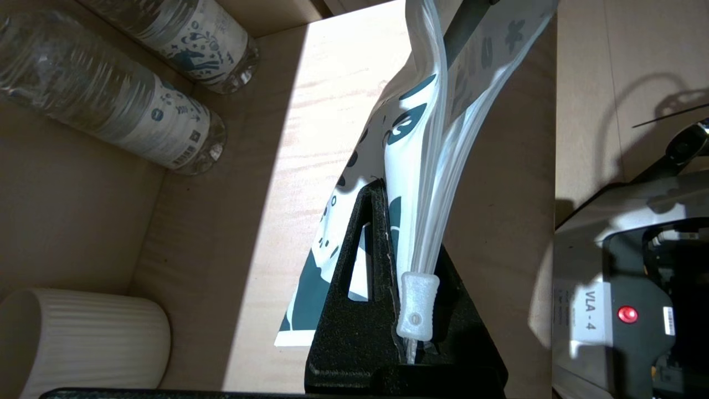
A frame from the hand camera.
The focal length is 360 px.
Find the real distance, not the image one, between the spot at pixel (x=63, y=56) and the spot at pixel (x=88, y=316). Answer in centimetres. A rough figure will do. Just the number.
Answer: 17
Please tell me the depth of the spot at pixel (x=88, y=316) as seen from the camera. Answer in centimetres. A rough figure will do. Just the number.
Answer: 25
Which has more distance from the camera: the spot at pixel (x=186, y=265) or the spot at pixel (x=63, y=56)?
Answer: spot at pixel (x=186, y=265)
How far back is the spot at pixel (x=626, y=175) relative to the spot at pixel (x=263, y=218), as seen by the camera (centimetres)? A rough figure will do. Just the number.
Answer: 54
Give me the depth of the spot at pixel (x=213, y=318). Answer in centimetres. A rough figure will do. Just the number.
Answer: 28
